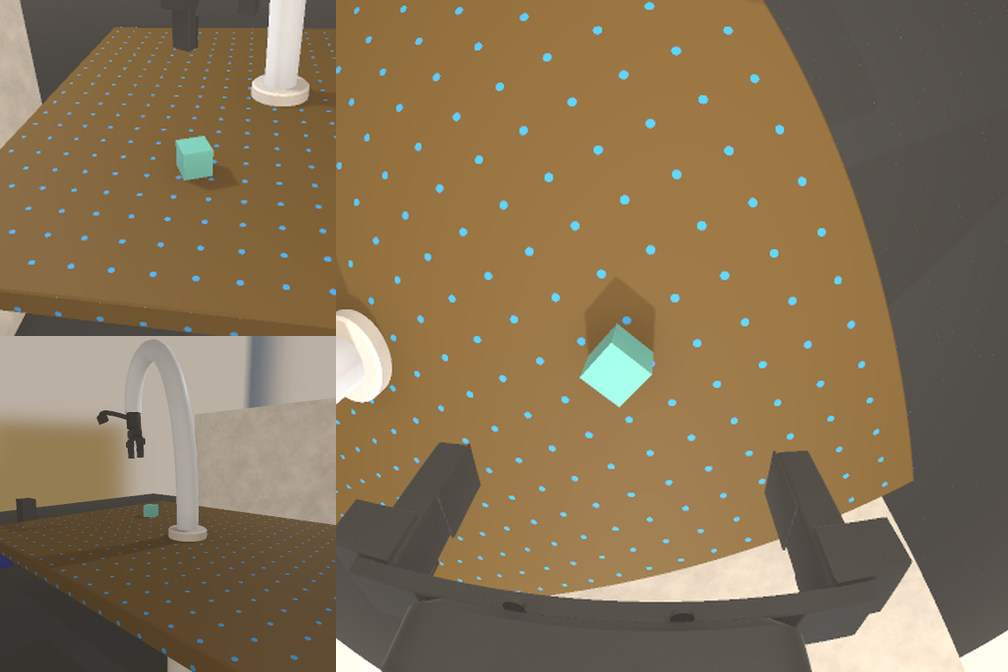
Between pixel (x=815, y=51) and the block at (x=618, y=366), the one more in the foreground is the block at (x=618, y=366).
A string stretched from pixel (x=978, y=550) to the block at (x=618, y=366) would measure 240.0 cm.
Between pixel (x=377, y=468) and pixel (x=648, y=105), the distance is 45.8 cm.
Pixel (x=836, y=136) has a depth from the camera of 86.1 cm.
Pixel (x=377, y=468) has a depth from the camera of 36.3 cm.
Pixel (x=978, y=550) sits 155.1 cm from the camera.
